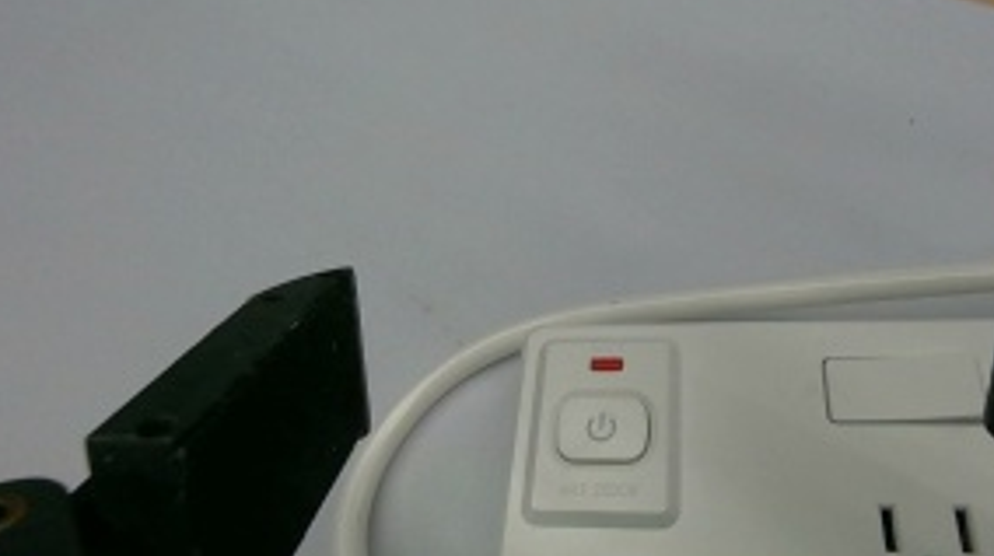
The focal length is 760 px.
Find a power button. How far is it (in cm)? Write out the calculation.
Pixel: (603, 417)
Edges: (558, 428), (649, 428)
Span in pixels = 649 - 558 = 91 px
Physical span ≈ 1.8 cm
Depth = focal length * physical span / span in pixels = 760 * 1.8 / 91 = 15.0 cm
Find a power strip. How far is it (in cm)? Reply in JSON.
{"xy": [775, 515], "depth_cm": 13.5}
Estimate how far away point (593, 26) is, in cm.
25.5
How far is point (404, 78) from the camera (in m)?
0.251
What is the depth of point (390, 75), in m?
0.254
